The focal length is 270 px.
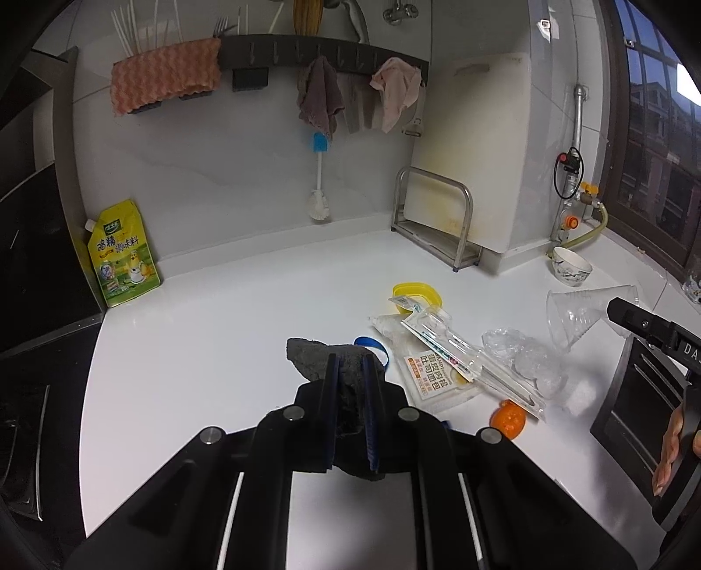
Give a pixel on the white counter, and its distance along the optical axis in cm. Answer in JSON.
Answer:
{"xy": [219, 333], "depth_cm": 33.9}

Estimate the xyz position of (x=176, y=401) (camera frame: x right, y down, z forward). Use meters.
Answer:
(-0.199, 0.123, 0.242)

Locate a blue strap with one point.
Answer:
(372, 343)

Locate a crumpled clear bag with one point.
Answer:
(525, 359)

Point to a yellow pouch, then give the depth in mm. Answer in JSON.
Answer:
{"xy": [122, 254], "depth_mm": 356}

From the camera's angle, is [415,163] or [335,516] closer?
[335,516]

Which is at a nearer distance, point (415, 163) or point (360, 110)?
point (360, 110)

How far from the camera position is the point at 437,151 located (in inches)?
18.87

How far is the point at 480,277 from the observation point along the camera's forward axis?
0.49 metres

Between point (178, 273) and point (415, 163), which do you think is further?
point (415, 163)

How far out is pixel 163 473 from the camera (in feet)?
0.14

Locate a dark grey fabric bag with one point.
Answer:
[313, 355]

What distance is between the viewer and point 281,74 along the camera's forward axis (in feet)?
1.13

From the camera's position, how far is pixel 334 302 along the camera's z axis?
1.336 ft

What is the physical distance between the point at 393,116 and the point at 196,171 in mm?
374

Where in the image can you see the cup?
[578,307]

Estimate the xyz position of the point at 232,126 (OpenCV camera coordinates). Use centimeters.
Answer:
(-20.6, -29.1, 36.8)

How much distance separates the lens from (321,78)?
1.067ft

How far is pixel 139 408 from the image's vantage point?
0.732ft

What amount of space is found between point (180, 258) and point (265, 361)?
30.1cm

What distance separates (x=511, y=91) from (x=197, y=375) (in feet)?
2.14

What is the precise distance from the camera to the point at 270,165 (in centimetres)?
44.4

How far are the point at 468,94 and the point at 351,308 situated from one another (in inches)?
18.51
